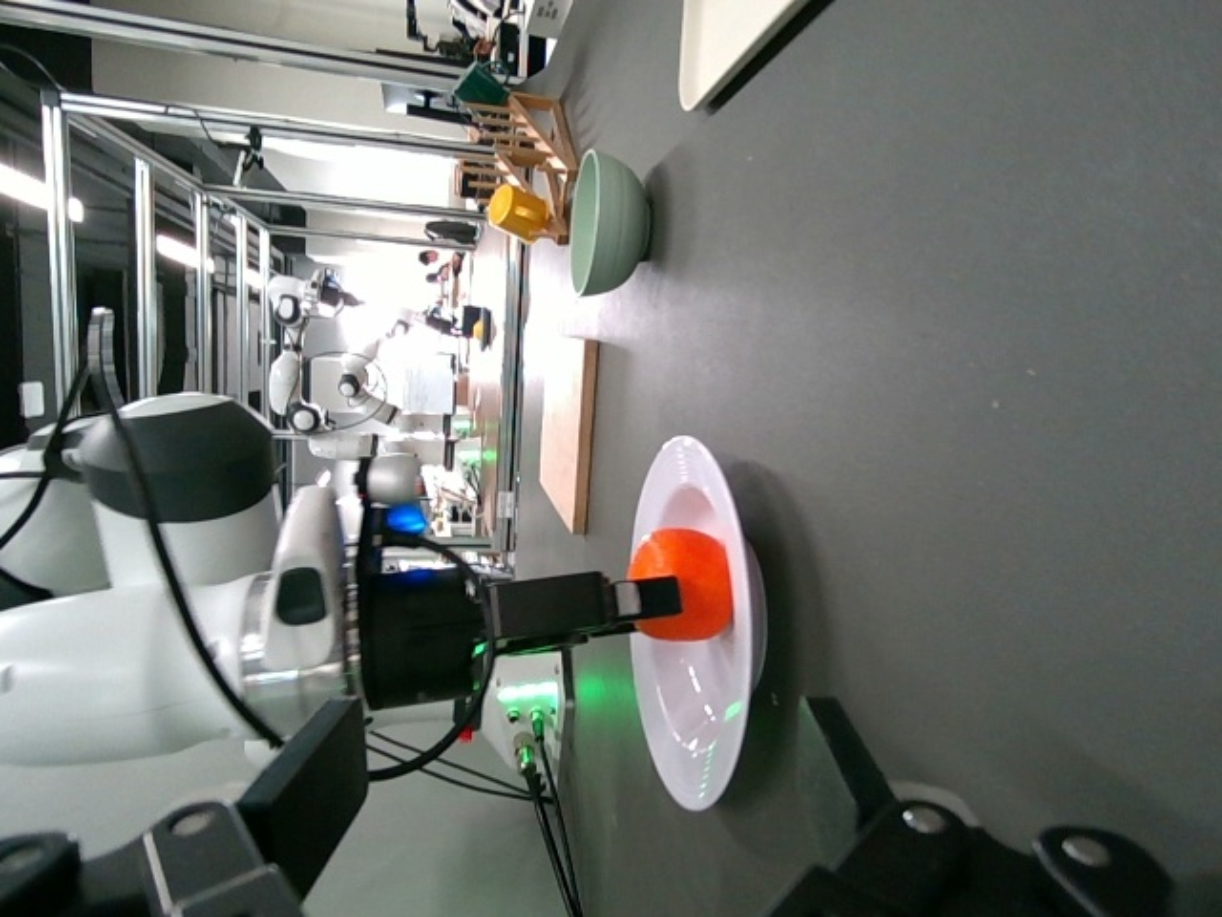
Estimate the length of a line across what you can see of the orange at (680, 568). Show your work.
Physical span: about 6.4 cm
Edges: (680, 528), (680, 640)
Apparent span = 640 - 528 = 112 px
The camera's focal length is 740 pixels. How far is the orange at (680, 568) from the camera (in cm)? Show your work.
Depth = focal length * physical span / apparent span = 740 * 6.4 / 112 = 42.3 cm
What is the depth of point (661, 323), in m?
0.629
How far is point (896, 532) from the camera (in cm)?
29.8
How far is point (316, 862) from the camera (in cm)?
12.8
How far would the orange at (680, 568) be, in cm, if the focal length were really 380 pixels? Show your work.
Depth = focal length * physical span / apparent span = 380 * 6.4 / 112 = 21.7 cm
